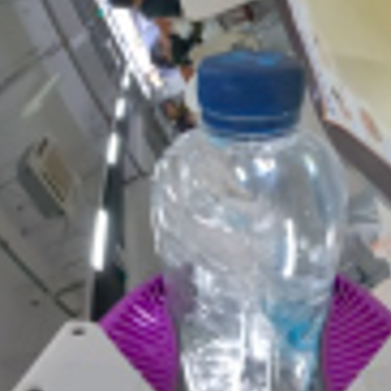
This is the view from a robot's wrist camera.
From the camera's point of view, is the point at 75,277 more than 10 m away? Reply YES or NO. NO
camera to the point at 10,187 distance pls approximately 4.28 m
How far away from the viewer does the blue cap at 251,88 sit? approximately 0.08 m
